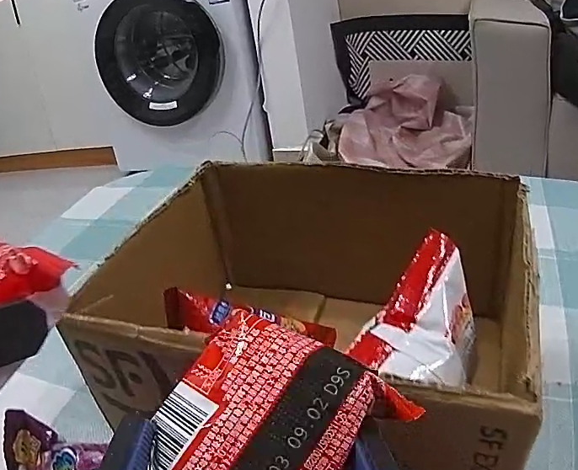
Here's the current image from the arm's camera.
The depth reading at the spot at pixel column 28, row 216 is 2.18 metres.
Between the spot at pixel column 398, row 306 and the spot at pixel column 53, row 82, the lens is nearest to the spot at pixel column 398, row 306.
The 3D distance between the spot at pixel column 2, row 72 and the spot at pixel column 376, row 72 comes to 1.93 metres.
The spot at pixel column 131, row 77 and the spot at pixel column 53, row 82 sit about 0.60 metres from each other.
